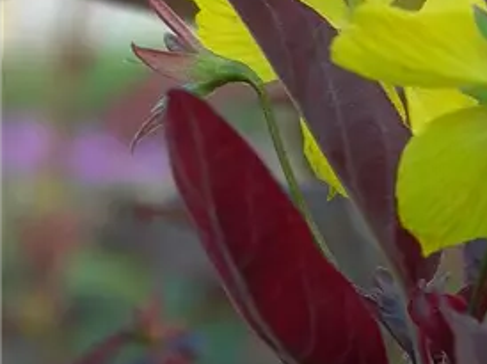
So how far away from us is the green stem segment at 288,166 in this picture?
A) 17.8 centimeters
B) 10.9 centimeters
B)
